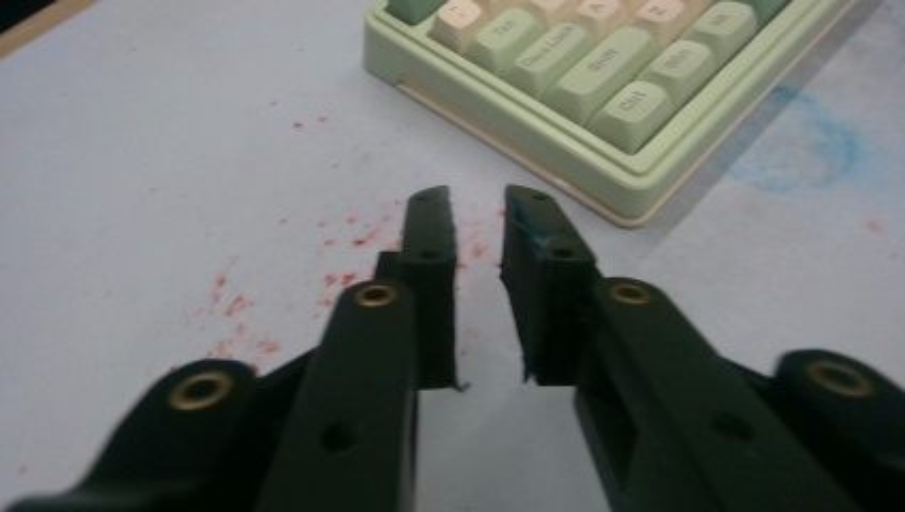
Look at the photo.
Question: Check whether the Ctrl key measures more than 0.01 meters from side to side. Return JSON.
Answer: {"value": true}

Question: how far between the Ctrl key at (639, 109) and the keyboard at (605, 88)
In m, please. Return JSON.
Answer: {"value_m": 0.014}

